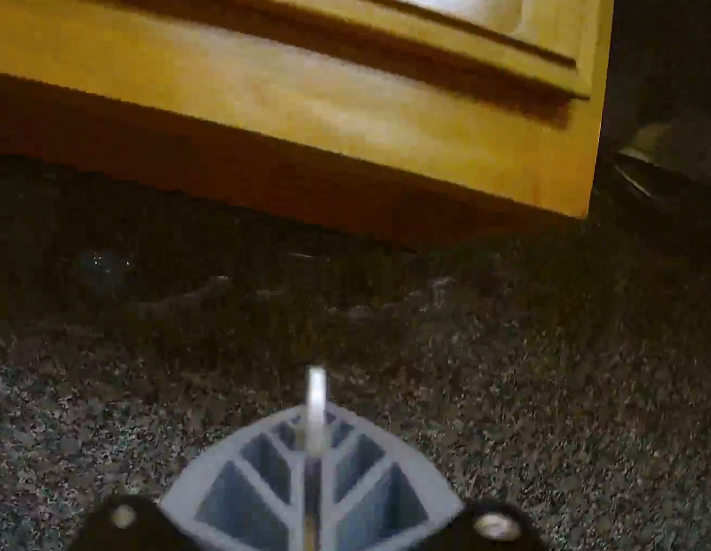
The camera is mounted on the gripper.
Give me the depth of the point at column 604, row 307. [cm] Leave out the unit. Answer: 61.2
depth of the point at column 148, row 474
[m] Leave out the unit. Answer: 0.502
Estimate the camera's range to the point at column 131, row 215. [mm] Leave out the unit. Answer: 499
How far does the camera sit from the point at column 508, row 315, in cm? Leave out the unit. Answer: 58.5
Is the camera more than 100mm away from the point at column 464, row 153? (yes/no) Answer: yes
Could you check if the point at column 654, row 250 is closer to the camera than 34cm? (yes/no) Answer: no
